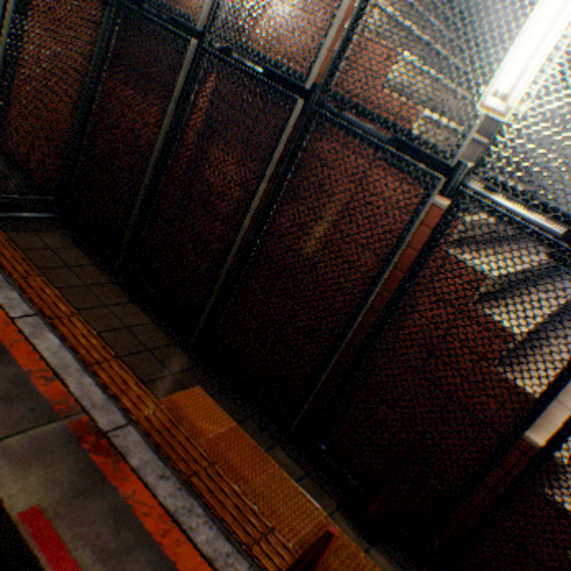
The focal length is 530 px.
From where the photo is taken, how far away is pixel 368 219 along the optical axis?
3823mm

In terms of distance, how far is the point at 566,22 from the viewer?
9.88ft

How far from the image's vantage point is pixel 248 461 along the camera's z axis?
403 cm

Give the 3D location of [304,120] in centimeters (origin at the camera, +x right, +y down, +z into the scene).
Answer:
(13, -124, 400)

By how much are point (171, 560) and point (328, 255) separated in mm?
2331

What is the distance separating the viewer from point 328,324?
439 centimetres

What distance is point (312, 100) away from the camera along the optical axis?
4.10 metres

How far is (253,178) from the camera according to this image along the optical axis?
15.4 ft

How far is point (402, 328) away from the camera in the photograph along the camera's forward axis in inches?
159

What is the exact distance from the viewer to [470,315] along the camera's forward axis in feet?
11.4

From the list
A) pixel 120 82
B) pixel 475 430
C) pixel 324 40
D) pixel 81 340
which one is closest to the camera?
pixel 475 430

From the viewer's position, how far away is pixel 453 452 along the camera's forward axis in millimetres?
3626

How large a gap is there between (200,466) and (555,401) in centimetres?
290

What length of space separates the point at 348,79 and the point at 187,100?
1476mm

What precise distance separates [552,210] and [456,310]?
93 cm

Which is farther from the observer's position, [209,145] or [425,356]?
[209,145]

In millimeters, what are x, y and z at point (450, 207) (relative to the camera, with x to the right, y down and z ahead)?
(1060, -505, 3507)

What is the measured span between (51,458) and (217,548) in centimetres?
120

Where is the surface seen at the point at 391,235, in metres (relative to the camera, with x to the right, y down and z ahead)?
(0.73, -0.35, 3.74)

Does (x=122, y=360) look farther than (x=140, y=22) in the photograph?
No

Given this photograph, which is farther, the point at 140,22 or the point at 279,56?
the point at 140,22

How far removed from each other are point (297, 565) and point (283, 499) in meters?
1.12

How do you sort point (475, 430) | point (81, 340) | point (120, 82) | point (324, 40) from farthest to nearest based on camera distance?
point (120, 82)
point (81, 340)
point (324, 40)
point (475, 430)
